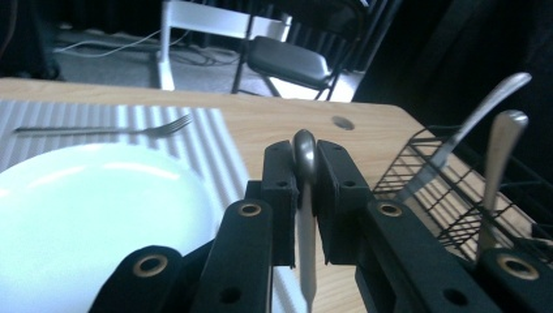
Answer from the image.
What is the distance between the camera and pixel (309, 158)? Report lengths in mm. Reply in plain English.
Measured from the camera, pixel (309, 158) is 91 millimetres away.

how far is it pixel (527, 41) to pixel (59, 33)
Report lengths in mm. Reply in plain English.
The distance separating pixel (527, 41) and pixel (59, 33) is roughly 2390 millimetres.

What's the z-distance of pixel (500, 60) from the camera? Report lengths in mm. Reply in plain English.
The range from the camera to pixel (500, 60) is 1219 millimetres.

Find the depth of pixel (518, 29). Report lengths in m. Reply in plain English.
Pixel (518, 29) appears at a camera distance of 1.159 metres.

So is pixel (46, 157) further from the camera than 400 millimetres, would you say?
no

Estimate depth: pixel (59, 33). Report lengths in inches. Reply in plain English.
The camera sees pixel (59, 33) at a depth of 66.1 inches.

